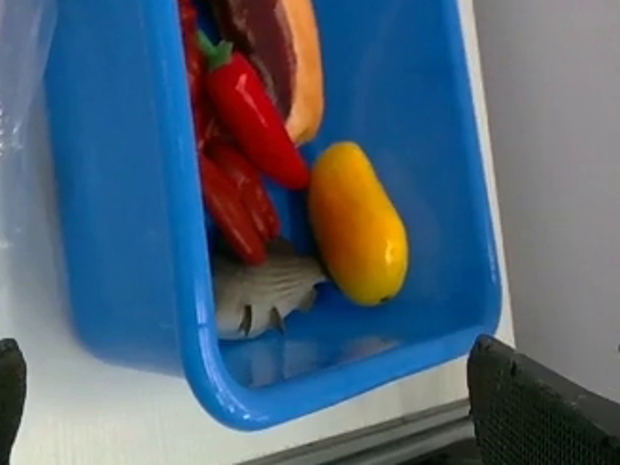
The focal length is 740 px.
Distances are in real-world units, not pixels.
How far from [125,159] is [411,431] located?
416 mm

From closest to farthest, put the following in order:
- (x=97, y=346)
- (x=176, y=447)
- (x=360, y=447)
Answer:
(x=97, y=346) < (x=176, y=447) < (x=360, y=447)

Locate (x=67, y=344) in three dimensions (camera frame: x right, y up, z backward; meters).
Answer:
(-0.129, -0.058, -0.379)

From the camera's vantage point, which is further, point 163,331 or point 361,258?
point 361,258

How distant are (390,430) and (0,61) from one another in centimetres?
42.4

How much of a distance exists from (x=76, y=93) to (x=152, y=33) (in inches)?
3.06

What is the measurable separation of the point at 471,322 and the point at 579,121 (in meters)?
0.473

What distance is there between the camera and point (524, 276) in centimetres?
92.1

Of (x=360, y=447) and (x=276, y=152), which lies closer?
(x=276, y=152)

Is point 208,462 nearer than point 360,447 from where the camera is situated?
Yes

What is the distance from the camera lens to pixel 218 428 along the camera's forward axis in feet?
1.516

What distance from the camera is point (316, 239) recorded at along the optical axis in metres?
0.537

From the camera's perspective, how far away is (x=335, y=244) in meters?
0.521

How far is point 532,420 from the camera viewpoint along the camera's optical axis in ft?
0.394

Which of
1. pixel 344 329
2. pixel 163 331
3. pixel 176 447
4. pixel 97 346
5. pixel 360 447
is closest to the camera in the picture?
pixel 163 331

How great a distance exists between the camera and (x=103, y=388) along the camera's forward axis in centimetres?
39.5

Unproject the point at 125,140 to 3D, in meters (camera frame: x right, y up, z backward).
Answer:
(-0.082, 0.041, -0.323)

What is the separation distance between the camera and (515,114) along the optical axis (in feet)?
3.062

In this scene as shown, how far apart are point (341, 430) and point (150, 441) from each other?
19.7cm

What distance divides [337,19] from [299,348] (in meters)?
0.283

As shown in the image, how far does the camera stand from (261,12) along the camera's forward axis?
0.496 metres

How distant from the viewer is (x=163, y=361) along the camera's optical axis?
0.322 meters

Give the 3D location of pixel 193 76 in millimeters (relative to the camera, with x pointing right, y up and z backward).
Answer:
(-67, 89, -416)
